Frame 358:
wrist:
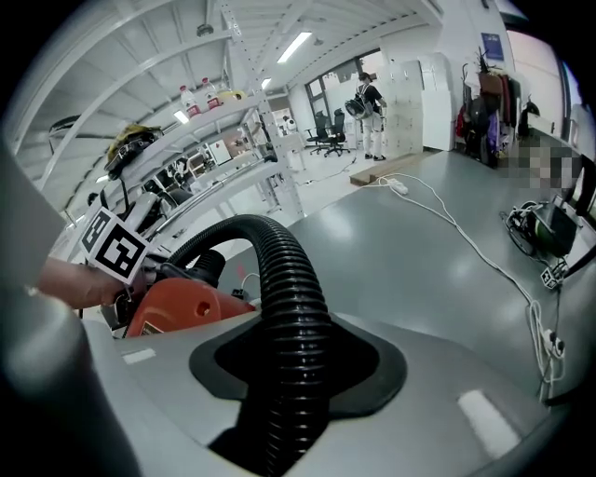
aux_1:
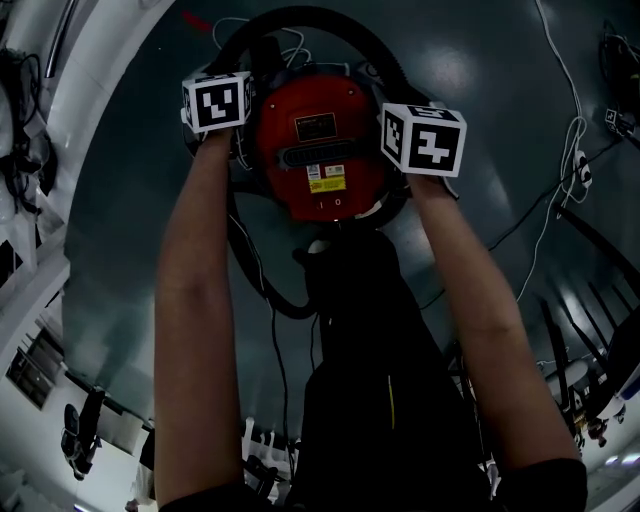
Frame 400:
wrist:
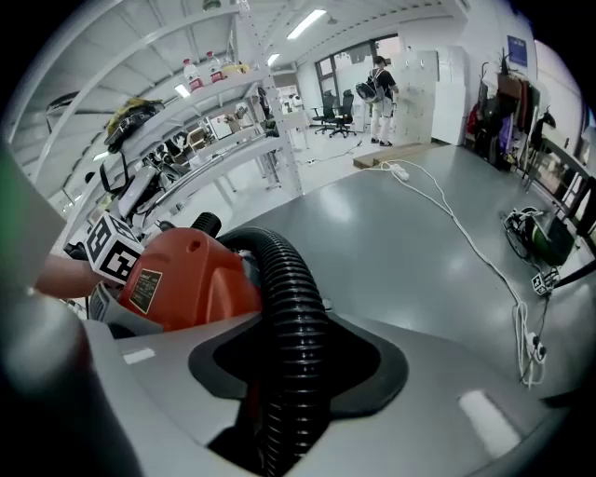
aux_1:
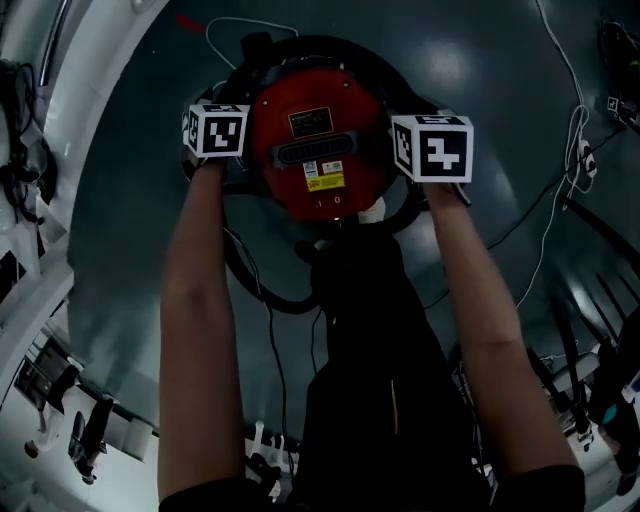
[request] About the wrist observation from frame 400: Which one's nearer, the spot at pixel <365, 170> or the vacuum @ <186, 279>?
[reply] The vacuum @ <186, 279>, it seems.
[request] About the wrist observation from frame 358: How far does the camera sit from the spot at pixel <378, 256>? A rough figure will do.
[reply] Looks like 55 centimeters.
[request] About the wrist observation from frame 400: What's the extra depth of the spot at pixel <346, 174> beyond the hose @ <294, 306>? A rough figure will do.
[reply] Depth difference is 151 centimeters.
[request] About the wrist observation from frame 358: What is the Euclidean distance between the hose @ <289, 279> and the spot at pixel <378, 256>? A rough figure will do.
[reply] That's roughly 58 centimeters.
